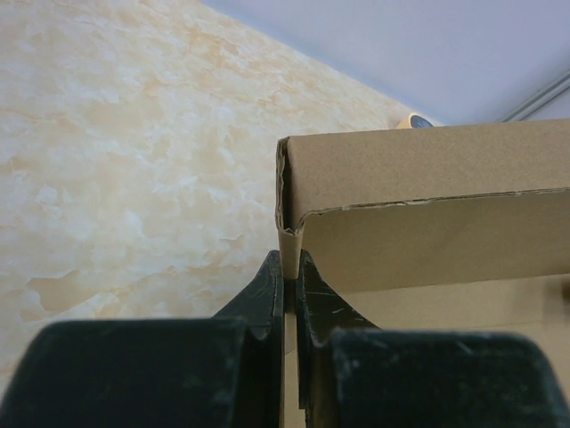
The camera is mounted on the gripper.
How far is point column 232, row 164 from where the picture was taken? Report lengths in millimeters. 392 mm
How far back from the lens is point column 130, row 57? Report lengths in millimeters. 389 mm
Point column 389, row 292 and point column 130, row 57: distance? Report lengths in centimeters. 37.4 cm
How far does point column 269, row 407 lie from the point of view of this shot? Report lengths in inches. 2.6 in
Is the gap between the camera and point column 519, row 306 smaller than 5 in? No
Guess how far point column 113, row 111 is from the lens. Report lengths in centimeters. 34.2 cm
